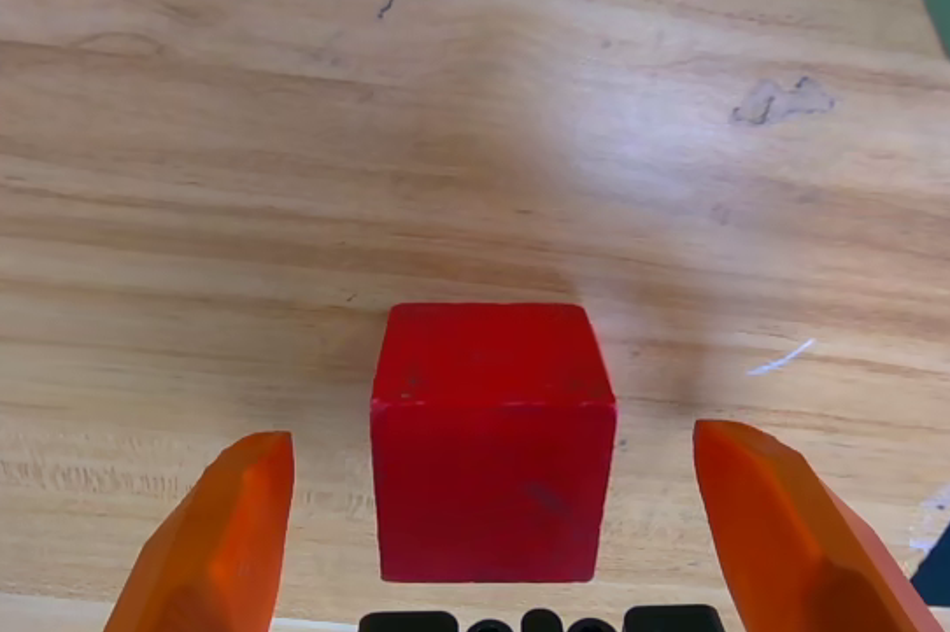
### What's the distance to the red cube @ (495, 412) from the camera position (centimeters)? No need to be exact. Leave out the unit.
10

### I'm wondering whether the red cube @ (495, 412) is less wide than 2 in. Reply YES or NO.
YES.

